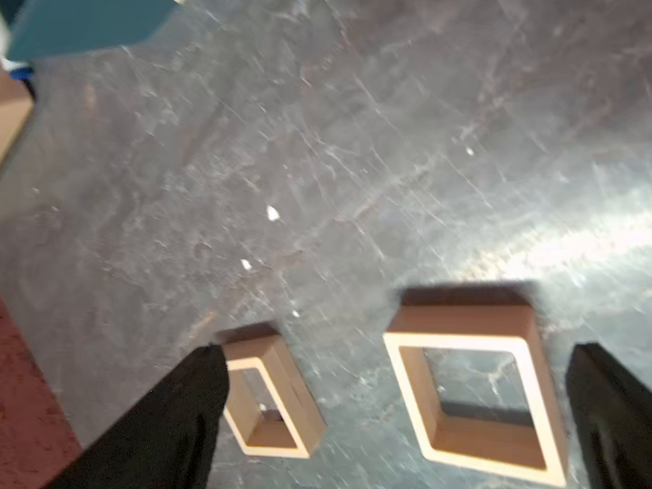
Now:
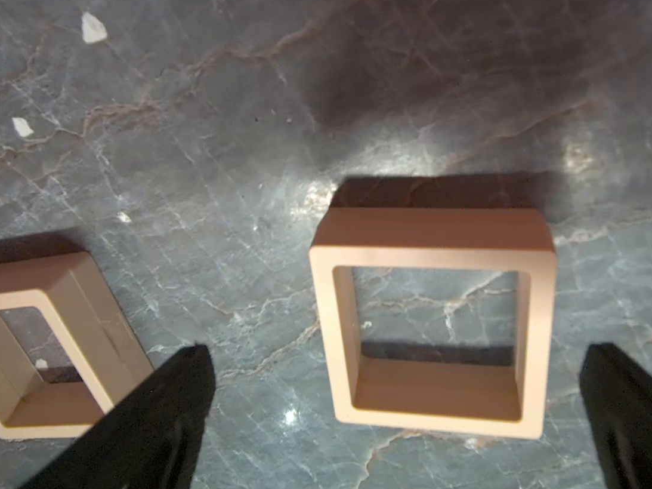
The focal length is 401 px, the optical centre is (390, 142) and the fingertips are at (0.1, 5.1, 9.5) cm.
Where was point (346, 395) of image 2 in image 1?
[425, 438]
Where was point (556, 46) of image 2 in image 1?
[505, 201]
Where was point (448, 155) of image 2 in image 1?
[461, 271]
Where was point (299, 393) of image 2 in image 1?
[409, 441]
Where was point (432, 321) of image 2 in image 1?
[483, 388]
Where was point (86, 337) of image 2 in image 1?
[282, 390]
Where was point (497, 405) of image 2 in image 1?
[531, 456]
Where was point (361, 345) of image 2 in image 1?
[439, 404]
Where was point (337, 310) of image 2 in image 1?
[407, 375]
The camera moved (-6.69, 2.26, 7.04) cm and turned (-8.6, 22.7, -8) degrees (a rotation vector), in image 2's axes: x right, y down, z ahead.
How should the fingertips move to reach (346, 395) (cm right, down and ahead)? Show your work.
In image 1: (425, 438)
Lens distortion: small
Corrected for the turn = (425, 438) rotated by (8.6, -22.7, 8) degrees = (229, 359)
Disparity in x = 229 - 346 = -117 px
Pixels from centre = 229 - 390 = -161 px
Depth = (focal length × move right - pixels from centre × move ahead) / disparity = (401 × (-6.69) - (-161) × 7.04) / (-117) = (-2682.69 - (-1133.44)) / (-117) = -1549.25 / (-117) = 13.2 cm
Right of the camera ≈ -1.4 cm
Down from the camera ≈ 7.8 cm
Offset = (right, down, depth) - fingertips = (-1.4, 7.8, 13.2) - (0.1, 5.1, 9.5) = (-1.5, 2.7, 3.7) cm
Between the fingers? no
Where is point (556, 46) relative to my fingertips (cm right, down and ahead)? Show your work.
In image 1: (505, 201)
Lens distortion: small
Corrected for the turn = (505, 201) rotated by (8.6, -22.7, 8) degrees = (338, 143)
Disparity in x = 338 - 556 = -218 px
Pixels from centre = 338 - 390 = -52 px
Depth = (focal length × move right - pixels from centre × move ahead) / disparity = (401 × (-6.69) - (-52) × 7.04) / (-218) = (-2682.69 - (-366.08)) / (-218) = -2316.61 / (-218) = 10.6 cm
Right of the camera = (x - centre x) × depth / focal length = (556 - 390) × 10.6 / 401 = 4.4 cm
Down from the camera = (y - centre y) × depth / focal length = (46 - 142) × 10.6 / 401 = -2.5 cm
Offset = (right, down, depth) - fingertips = (4.4, -2.5, 10.6) - (0.1, 5.1, 9.5) = (4.3, -7.6, 1.1) cm
Between the fingers? no
